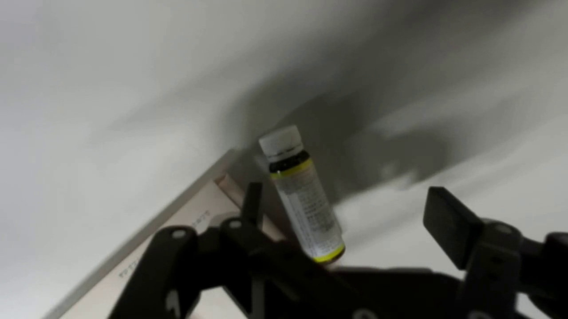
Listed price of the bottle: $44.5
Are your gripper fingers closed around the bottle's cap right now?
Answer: No, they aren't.
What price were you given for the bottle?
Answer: $44.5
farther from camera: the point @ (131, 255) or the white cap @ (281, 142)? Tell me briefly.
Answer: The point @ (131, 255), it's more distant.
I need the actual distance from the white cap @ (281, 142) to the point @ (131, 255), not the on-screen one. Tell me briefly.
Answer: Estimated: 120 millimetres.
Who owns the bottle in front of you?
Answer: I can't tell who owns it from the photo.
Estimate how far from the lens the surface at (353, 95) is. Tell me briefly.
Answer: Roughly 184 millimetres from the viewpoint.
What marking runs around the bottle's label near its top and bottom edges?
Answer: Yellow bands.
